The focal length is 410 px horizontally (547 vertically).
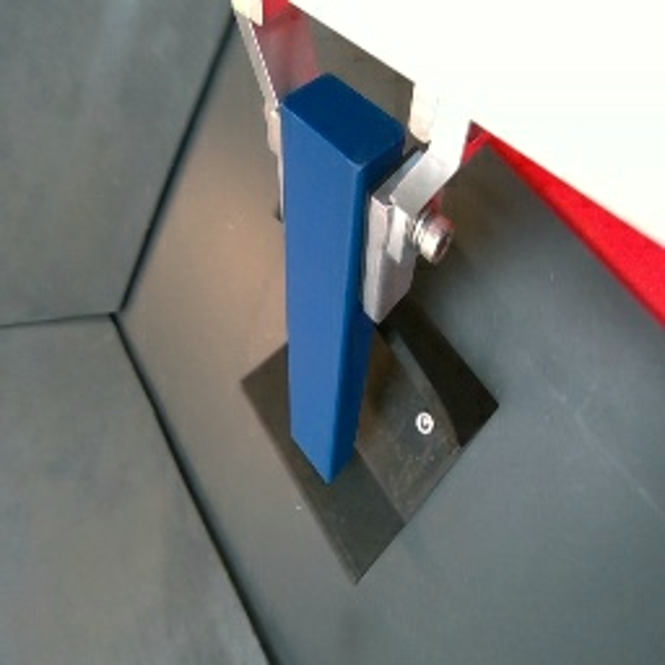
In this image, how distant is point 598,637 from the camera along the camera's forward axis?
0.196 metres

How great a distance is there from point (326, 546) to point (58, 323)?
329mm

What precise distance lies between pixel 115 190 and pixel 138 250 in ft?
0.148

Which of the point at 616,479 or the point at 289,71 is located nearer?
the point at 289,71

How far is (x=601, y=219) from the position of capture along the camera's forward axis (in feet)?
0.489

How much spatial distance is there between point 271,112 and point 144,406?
312 mm

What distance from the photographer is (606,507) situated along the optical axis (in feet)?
0.632

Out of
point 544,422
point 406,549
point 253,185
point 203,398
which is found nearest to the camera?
point 544,422

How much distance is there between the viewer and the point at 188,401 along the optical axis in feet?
1.186

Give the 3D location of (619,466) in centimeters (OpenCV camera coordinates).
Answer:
(13.9, 4.7, 18.9)

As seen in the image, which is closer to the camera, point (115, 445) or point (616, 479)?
point (616, 479)

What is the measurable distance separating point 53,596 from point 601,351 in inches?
15.84

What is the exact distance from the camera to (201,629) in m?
0.312

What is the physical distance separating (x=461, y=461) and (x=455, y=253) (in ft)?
0.291

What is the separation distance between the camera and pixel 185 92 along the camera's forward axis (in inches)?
12.96

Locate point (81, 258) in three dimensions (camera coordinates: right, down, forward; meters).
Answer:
(-0.234, -0.053, 0.386)

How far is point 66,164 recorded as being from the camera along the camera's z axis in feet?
1.151

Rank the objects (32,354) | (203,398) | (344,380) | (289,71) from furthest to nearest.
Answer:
(32,354) > (203,398) > (344,380) > (289,71)

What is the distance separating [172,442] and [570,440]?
1.045 ft

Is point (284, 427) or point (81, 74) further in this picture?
point (81, 74)

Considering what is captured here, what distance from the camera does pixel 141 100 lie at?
33.0 cm

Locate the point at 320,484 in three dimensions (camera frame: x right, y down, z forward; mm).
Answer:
(-3, 70, 249)

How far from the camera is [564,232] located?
198 millimetres
